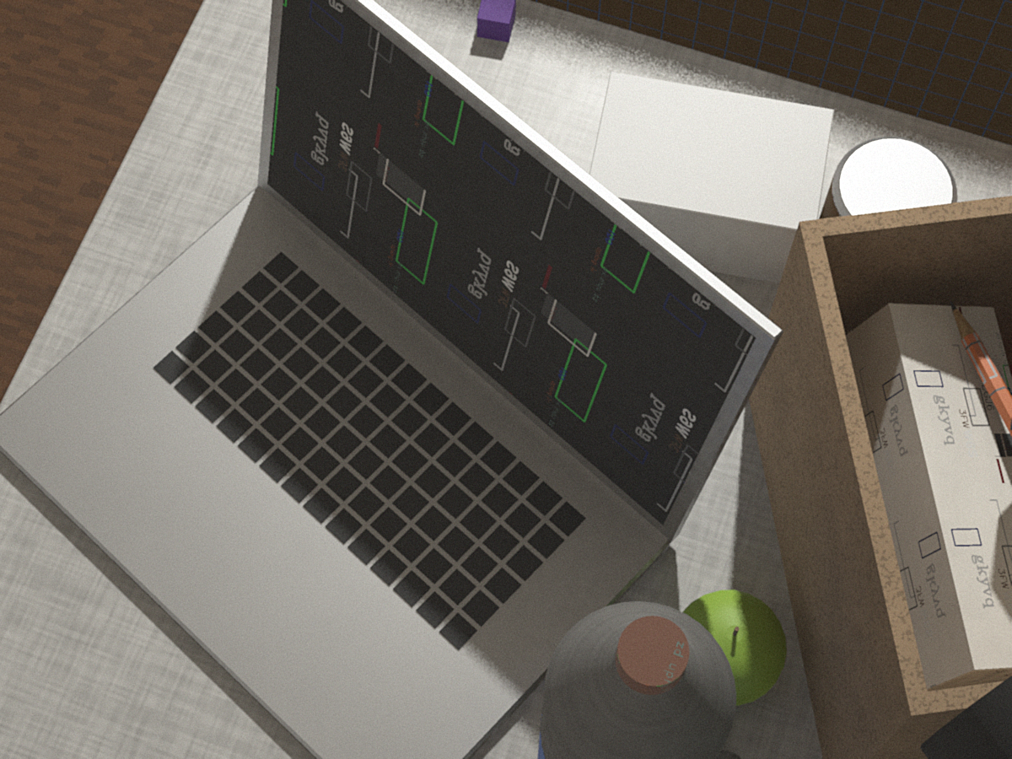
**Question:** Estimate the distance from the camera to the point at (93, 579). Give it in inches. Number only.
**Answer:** 43.1

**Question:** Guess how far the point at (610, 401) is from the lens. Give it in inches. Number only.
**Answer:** 41.2

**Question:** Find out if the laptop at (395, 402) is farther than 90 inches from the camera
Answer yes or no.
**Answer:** No

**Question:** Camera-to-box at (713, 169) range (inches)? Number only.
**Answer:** 44.2

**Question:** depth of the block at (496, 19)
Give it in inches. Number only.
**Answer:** 48.2

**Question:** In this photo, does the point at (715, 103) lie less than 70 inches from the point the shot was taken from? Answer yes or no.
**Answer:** Yes

